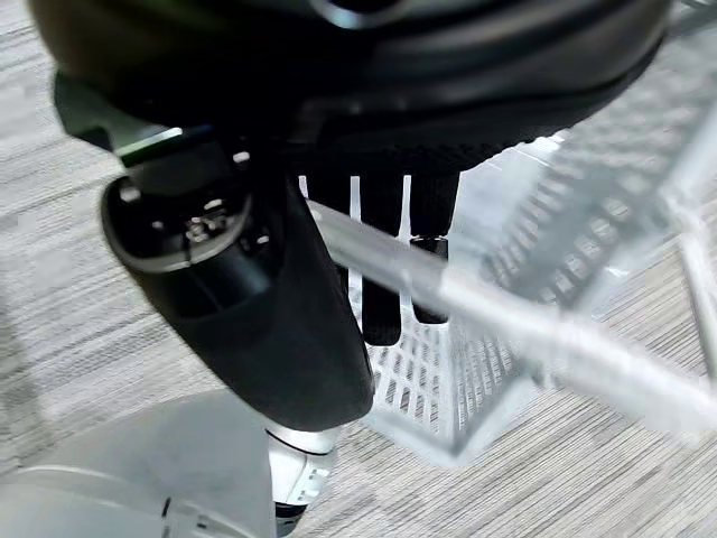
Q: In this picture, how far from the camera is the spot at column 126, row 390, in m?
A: 0.604 m
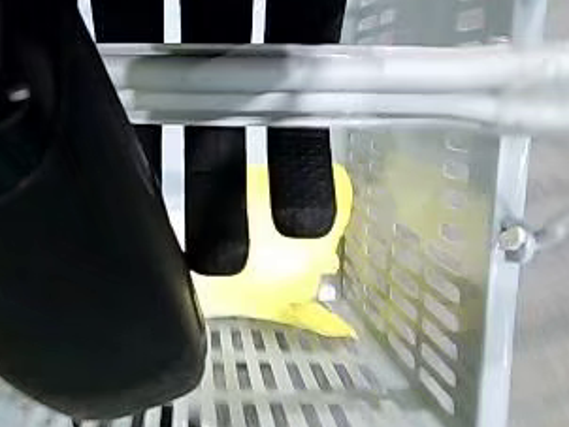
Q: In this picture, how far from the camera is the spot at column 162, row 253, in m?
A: 0.084 m
